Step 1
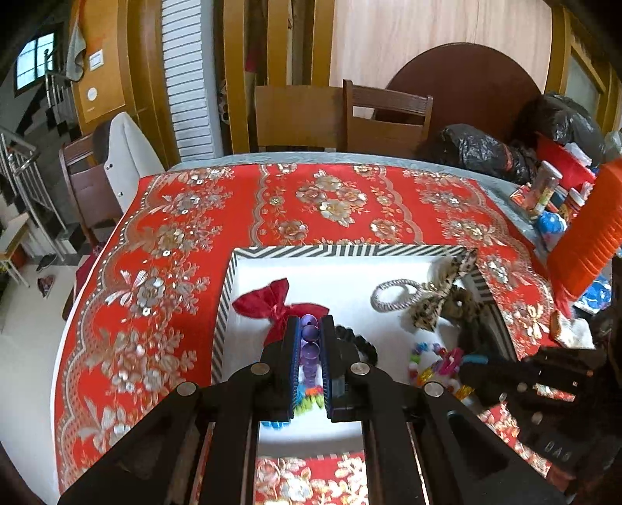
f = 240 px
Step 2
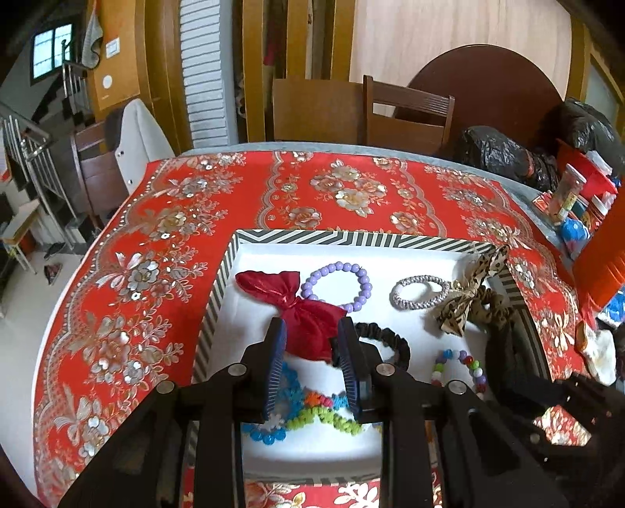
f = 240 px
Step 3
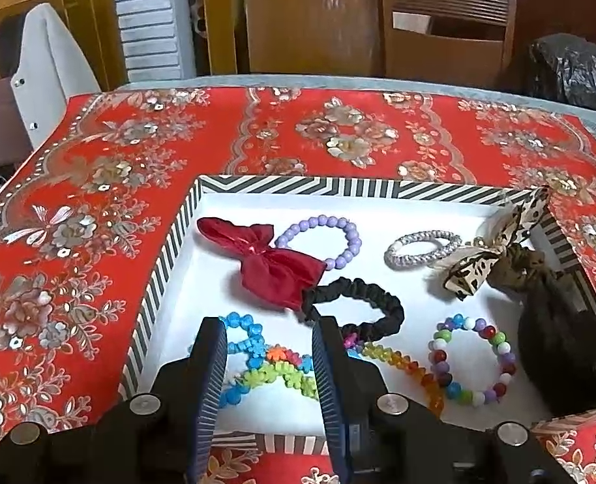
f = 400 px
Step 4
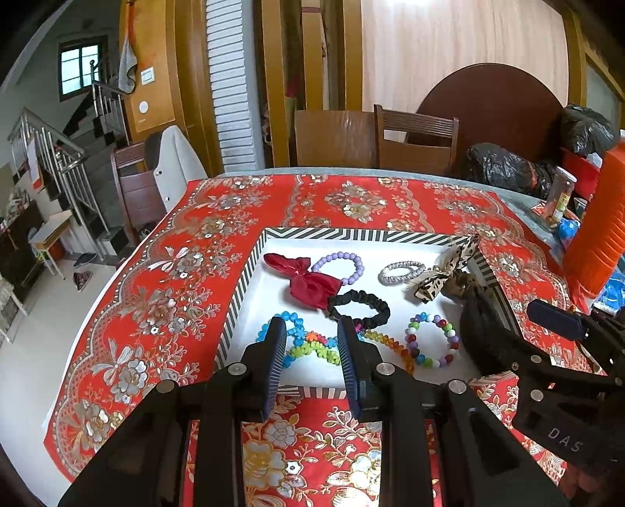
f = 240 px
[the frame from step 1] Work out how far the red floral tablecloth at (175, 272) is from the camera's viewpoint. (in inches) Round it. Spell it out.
Twelve inches.
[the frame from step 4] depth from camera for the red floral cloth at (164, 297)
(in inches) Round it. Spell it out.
Twelve inches.
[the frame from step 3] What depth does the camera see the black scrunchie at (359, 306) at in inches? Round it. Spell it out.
Eleven inches.
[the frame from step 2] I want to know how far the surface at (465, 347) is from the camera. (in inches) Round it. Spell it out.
Eight inches.
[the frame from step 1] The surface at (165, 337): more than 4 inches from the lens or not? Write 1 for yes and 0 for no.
1
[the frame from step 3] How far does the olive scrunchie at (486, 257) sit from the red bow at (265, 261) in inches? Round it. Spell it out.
Seven inches.
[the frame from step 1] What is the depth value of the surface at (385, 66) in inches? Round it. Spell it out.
Thirty-one inches.
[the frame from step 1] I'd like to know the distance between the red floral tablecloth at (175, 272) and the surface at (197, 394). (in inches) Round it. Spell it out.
Eleven inches.
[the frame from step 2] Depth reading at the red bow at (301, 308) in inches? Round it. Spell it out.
Eight inches.
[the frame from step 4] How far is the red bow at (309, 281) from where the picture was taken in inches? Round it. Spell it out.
Eleven inches.
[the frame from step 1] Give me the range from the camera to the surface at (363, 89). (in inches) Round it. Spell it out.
Twenty-eight inches.
